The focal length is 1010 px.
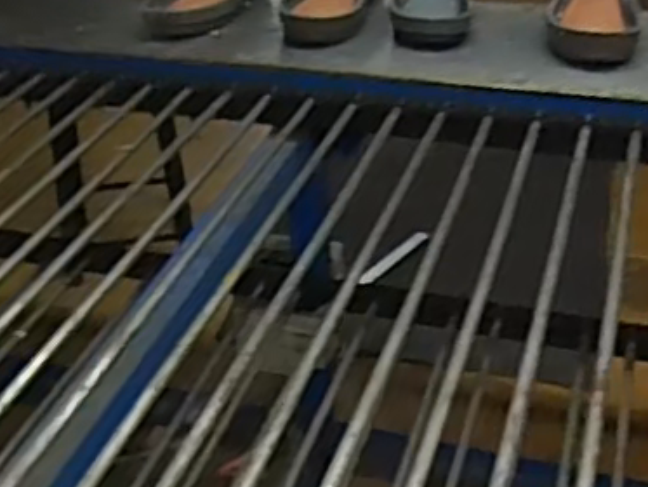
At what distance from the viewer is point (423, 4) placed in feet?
4.468

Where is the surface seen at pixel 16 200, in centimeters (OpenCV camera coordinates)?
(-34.7, -4.8, 112.6)

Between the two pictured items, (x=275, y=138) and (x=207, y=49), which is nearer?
(x=275, y=138)

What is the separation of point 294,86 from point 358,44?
0.118 meters

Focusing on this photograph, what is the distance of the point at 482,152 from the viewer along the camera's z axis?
1134 mm

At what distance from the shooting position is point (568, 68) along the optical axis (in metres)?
1.235

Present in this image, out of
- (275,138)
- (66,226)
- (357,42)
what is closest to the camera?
(66,226)

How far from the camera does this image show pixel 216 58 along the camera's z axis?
1.334 meters

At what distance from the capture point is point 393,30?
1.343 metres

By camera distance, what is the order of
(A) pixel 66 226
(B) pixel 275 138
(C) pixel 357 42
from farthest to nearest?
(C) pixel 357 42, (B) pixel 275 138, (A) pixel 66 226

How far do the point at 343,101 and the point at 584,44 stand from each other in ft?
1.027

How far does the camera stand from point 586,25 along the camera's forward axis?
129.4cm

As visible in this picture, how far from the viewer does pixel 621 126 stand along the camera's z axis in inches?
45.30

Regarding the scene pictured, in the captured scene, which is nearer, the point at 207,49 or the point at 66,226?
the point at 66,226

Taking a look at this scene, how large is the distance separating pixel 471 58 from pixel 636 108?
21.0 cm

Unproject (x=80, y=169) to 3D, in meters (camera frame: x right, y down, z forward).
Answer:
(-0.282, -0.086, 1.161)

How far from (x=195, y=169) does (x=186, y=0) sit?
350mm

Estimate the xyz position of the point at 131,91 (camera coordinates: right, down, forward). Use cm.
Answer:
(-24.6, -19.4, 127.9)

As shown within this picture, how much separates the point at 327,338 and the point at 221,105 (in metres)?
0.476

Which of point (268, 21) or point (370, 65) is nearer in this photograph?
point (370, 65)

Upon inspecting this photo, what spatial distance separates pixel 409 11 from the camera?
135.0 centimetres

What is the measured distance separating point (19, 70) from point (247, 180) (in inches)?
16.48

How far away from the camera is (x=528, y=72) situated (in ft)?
4.012
